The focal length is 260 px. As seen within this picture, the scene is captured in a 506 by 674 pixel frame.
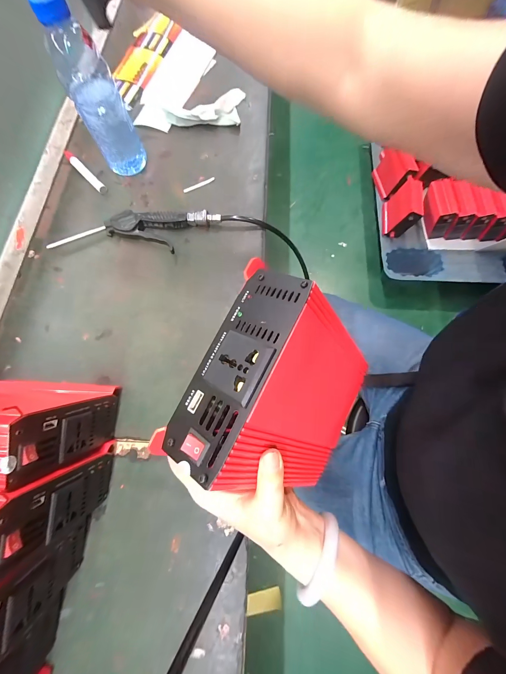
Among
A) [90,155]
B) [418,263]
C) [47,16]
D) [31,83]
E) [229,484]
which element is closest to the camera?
[229,484]

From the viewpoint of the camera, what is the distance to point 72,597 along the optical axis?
0.946 feet

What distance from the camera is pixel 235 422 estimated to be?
159 mm

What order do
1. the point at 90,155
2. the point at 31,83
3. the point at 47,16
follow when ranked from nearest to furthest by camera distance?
the point at 47,16 < the point at 90,155 < the point at 31,83

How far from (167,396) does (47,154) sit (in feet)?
1.703

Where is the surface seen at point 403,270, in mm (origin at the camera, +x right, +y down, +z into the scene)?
(606, -268, 1059)

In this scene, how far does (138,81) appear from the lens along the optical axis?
0.549 metres

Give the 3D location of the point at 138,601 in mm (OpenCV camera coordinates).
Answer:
(-125, 288, 287)

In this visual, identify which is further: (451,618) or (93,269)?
(93,269)

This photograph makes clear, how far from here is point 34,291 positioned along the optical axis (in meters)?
0.416

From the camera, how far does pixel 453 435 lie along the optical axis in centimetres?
20.0

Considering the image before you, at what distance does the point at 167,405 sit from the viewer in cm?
34.8

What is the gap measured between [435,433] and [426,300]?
3.653 ft

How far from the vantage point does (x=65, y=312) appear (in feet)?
1.307

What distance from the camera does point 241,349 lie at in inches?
6.87

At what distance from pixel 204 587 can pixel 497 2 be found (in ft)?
8.600

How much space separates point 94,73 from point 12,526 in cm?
54.0

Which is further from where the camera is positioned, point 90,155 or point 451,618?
point 90,155

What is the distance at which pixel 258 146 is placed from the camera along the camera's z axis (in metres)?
0.483

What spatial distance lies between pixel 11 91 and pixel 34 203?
1.465ft

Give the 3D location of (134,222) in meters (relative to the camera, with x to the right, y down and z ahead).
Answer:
(-0.192, -0.185, 0.427)

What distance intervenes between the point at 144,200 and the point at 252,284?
38.0cm

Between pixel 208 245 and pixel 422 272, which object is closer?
pixel 208 245
